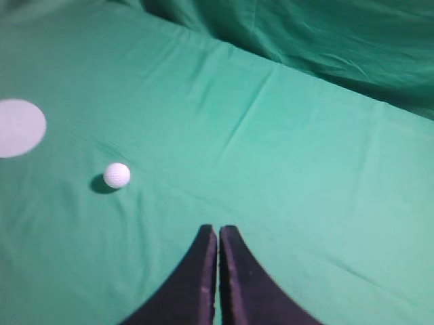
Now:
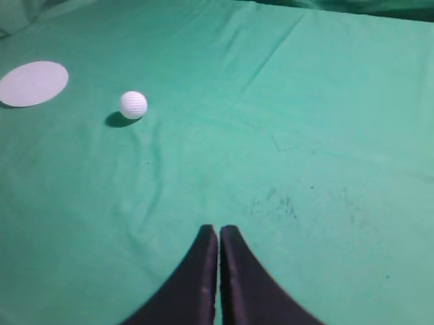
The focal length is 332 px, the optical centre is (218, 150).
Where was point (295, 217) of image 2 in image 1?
hidden
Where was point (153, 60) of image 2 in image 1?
[131, 109]
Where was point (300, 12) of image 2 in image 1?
[269, 65]
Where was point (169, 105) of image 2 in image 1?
[150, 171]
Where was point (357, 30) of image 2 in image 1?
[317, 96]
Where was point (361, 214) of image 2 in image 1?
[307, 300]
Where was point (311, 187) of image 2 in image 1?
[271, 272]
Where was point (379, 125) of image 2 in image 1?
[326, 210]
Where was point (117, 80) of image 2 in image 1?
[97, 133]
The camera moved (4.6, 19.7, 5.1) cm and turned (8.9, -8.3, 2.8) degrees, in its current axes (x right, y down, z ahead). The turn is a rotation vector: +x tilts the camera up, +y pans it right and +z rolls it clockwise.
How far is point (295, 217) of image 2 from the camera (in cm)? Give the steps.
Same point in image 1: hidden, so can't triangulate
Estimated depth ≈ 35.4 cm
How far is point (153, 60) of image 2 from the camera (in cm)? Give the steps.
Same point in image 1: (131, 109)
Lens distortion: small
With the camera's turn undone = (131, 109) rotated by (-8.9, 8.3, -2.8) degrees = (181, 164)
Disparity in y = 164 - 60 = 104 px
Pixels from centre = 164 - 150 = 14 px
Depth = (focal length × move down - pixels from centre × move ahead) / disparity = (332 × 19.7 - 14 × 5.1) / 104 = (6540.4 - 71.4) / 104 = 6469 / 104 = 62.2 cm
